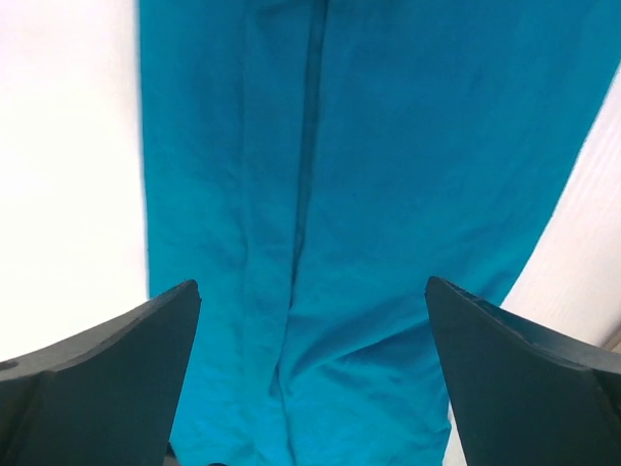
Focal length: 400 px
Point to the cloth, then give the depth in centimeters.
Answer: (376, 196), 21 centimeters
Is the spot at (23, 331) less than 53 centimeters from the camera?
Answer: yes
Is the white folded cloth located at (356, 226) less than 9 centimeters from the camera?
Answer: not in this picture
